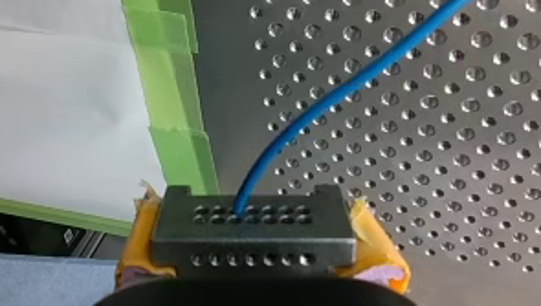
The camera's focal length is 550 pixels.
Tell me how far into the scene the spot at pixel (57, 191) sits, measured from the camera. 478 mm
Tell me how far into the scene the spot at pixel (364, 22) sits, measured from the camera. 277 mm
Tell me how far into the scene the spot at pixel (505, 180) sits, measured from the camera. 324 mm
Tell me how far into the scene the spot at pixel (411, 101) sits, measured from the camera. 304 mm
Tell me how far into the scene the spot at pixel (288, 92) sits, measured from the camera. 325 mm
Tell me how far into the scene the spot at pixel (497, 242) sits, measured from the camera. 368 mm
